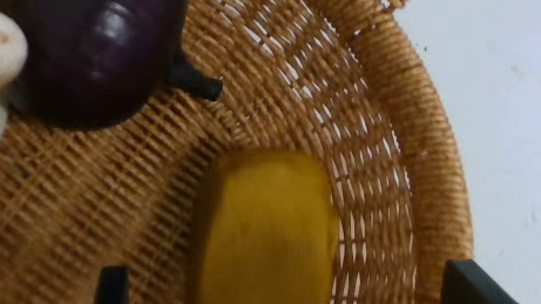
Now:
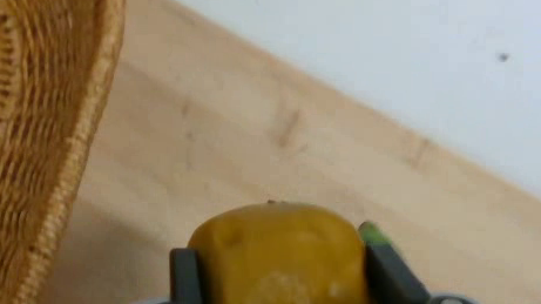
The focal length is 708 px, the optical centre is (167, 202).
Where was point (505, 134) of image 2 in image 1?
out of view
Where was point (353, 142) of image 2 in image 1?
out of view
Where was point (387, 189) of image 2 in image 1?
out of view
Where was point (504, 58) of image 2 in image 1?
out of view
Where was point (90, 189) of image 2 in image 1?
out of view
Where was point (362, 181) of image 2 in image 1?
out of view
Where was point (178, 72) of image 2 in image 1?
out of view
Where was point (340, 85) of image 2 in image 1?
out of view
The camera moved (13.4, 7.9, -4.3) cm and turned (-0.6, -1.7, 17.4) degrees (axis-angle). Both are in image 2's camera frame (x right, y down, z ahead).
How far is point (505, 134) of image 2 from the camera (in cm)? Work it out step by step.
In image 1: out of view, so can't triangulate
Depth by eye ≈ 37.6 cm
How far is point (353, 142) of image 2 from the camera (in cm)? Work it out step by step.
In image 1: out of view, so can't triangulate
Depth by eye ≈ 35.6 cm
